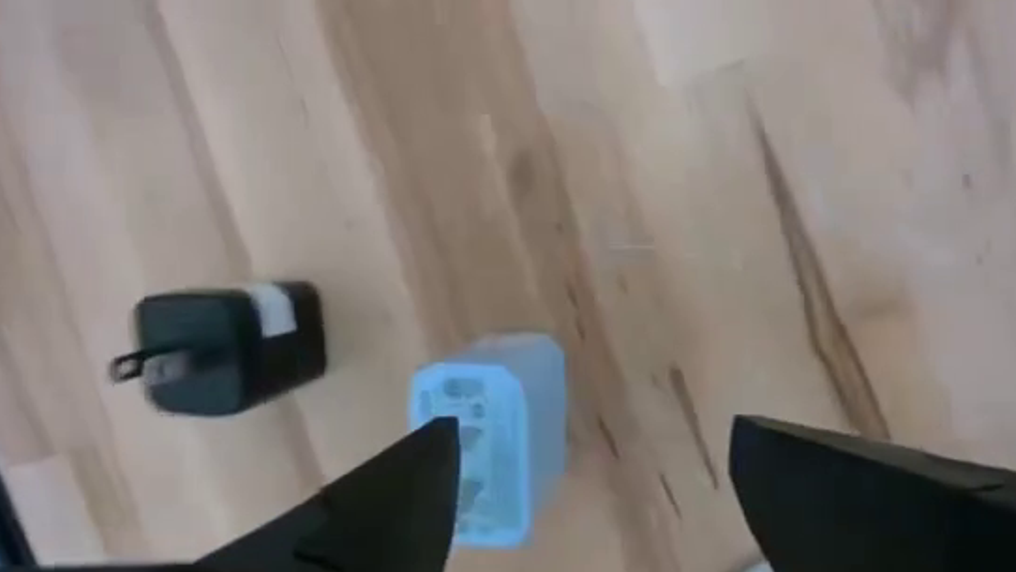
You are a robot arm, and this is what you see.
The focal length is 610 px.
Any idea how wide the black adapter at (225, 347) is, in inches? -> 1.2 in
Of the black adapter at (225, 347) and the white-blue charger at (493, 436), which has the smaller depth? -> The white-blue charger
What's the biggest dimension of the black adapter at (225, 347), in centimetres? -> 5.3 cm
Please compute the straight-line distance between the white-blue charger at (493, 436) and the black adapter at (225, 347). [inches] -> 2.9 in
